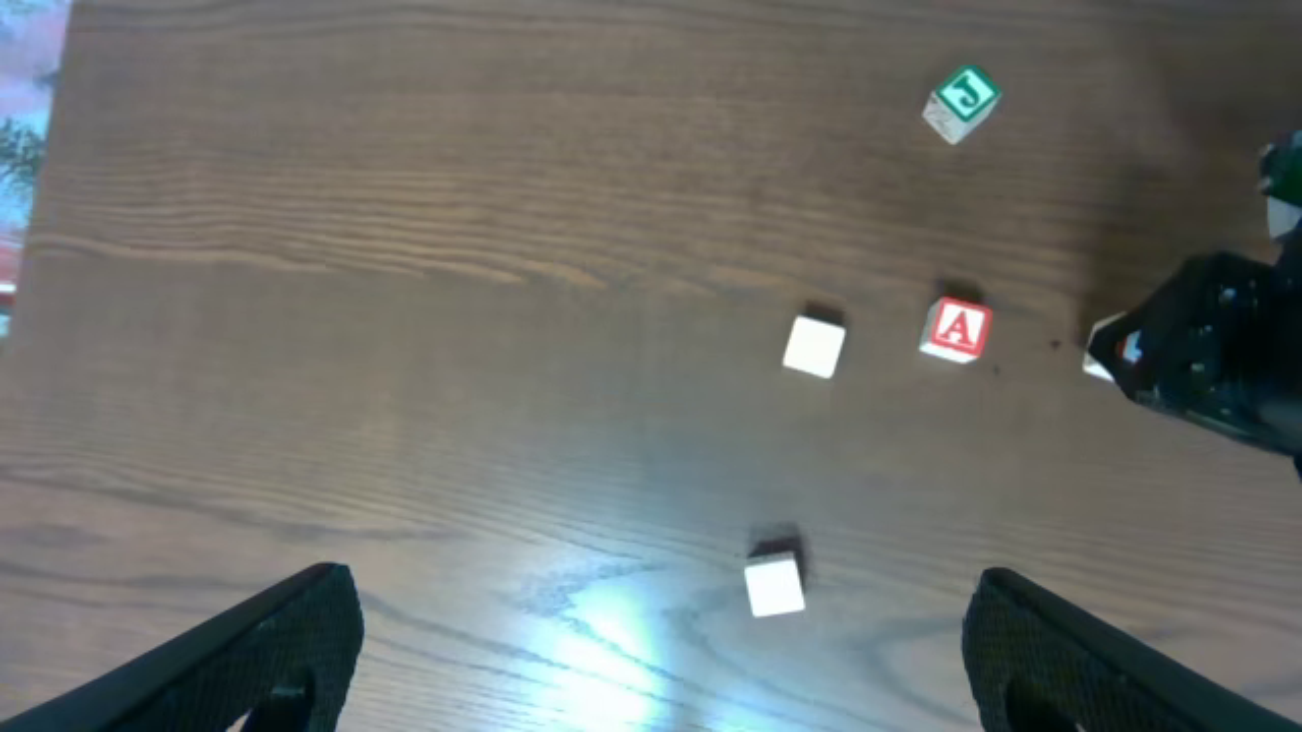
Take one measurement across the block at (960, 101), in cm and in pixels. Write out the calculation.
Actual span ≈ 3.5 cm
Edge pixels: (941, 83), (982, 123)
Span in the image = sqrt((982 - 941)^2 + (123 - 83)^2) = 57 px
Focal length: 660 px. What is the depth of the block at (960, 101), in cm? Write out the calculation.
Distance = focal length * actual span / span in the image = 660 * 3.5 / 57 = 40.5 cm
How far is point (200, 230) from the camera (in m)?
0.526
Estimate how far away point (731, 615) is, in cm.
42.3
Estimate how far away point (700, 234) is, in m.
0.454
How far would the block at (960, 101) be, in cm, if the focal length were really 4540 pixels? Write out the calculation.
Distance = focal length * actual span / span in the image = 4540 * 3.5 / 57 = 278.8 cm
